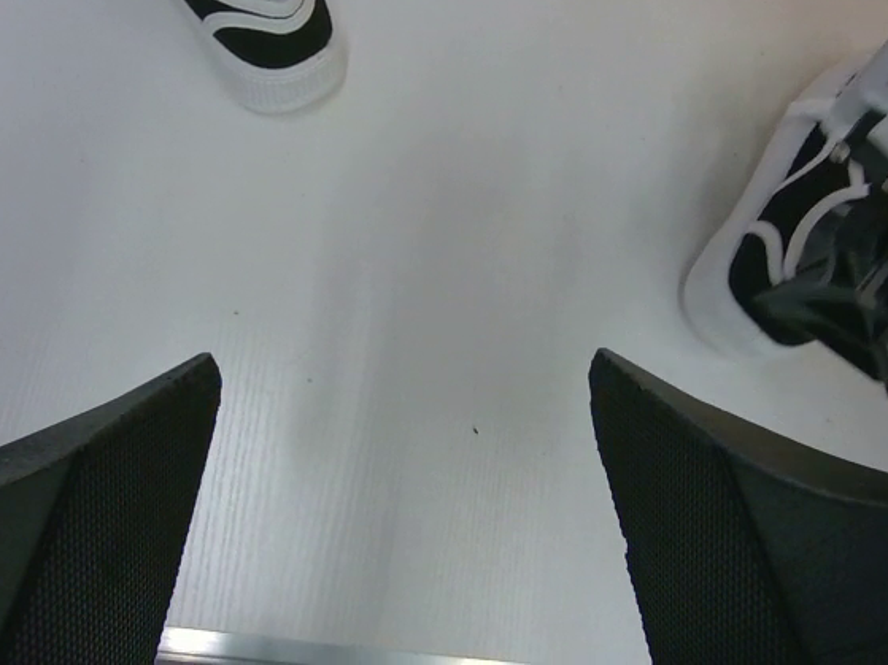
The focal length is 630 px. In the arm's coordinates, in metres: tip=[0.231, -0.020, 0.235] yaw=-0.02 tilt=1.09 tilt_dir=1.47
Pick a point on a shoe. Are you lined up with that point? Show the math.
Shoe: at (720, 272)
Spot straight below the gripper: (347, 394)
Gap right in the picture: about 0.231 m
Gap up in the picture: about 0.075 m
Picture right, in the arm's axes = (cos(yaw), sin(yaw)) = (cos(-0.02), sin(-0.02)) = (1.000, -0.020)
Picture up, in the arm's axes = (-sin(yaw), cos(yaw)) = (0.020, 1.000)
Move = gap right * picture right + gap up * picture up = 0.231 * (1.000, -0.020) + 0.075 * (0.020, 1.000) = (0.233, 0.070) m
Target = tip + move = (0.231, -0.020) + (0.233, 0.070) = (0.464, 0.050) m
Length of the move = sqrt(0.233^2 + 0.070^2) = 0.243 m
Lined up (within 0.02 m)? 0.243 >= 0.02, so no
